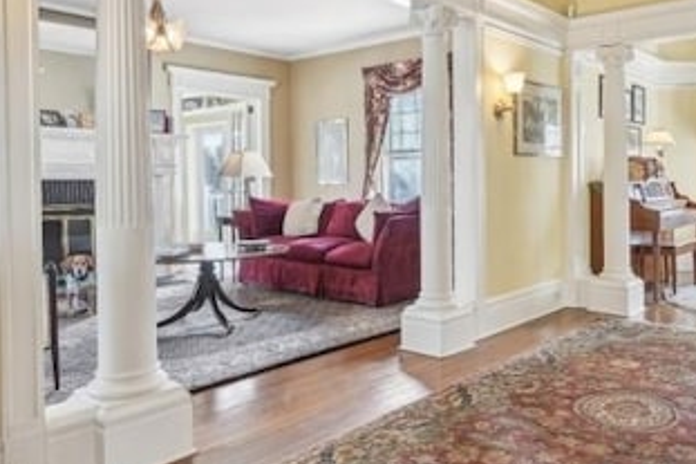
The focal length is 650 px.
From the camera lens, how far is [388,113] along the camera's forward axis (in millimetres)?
7791

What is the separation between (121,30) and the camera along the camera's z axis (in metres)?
2.70

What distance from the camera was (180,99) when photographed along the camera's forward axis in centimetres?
803

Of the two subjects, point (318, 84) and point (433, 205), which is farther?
point (318, 84)

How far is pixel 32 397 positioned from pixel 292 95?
23.0 ft

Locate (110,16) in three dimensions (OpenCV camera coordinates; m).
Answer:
(-0.88, -0.82, 2.69)

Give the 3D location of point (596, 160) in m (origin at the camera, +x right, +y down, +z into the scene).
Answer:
(2.40, -0.69, 5.96)

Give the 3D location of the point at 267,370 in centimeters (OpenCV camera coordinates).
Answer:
(-44, 82, 395)

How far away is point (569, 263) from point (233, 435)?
3.49 m

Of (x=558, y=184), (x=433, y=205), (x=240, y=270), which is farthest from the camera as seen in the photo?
(x=240, y=270)

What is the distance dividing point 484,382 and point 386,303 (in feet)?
7.45

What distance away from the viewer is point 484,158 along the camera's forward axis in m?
4.53

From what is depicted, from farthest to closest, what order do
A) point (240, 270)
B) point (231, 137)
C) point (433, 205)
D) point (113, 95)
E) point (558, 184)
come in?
point (231, 137) > point (240, 270) > point (558, 184) > point (433, 205) > point (113, 95)

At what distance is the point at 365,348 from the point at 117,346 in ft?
6.60

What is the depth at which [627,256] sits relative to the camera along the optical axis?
17.1 feet

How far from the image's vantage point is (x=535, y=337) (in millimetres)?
4479

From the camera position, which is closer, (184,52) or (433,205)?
(433,205)

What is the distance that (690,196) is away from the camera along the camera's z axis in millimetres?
7371

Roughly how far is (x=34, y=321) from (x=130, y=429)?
53 centimetres

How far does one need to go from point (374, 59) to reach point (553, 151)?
3397 mm

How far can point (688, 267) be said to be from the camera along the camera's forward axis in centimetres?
736

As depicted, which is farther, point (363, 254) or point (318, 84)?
point (318, 84)

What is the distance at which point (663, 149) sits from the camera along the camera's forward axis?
7182mm
